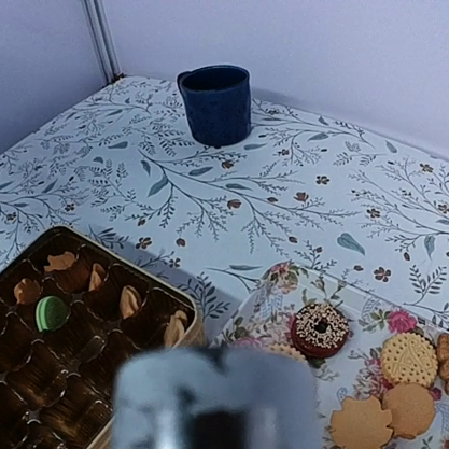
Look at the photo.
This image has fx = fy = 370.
To reach the floral tray near (x=352, y=374), does the blue mug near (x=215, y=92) need to go left or right, judging by the image?
A. right
B. left
Answer:
A
Using the floral tray near (x=352, y=374) as the baseline, is the blue mug closer to the camera or farther from it?
A. farther
B. closer
Answer:
A
If the fingers spread to 200 mm, is the blue mug narrow enough for them?
A. Yes
B. No
Answer:
A
Considering only the image's vertical axis, to reach the blue mug, which way does the floral tray near (x=352, y=374) need to move?
A. down
B. up
Answer:
B
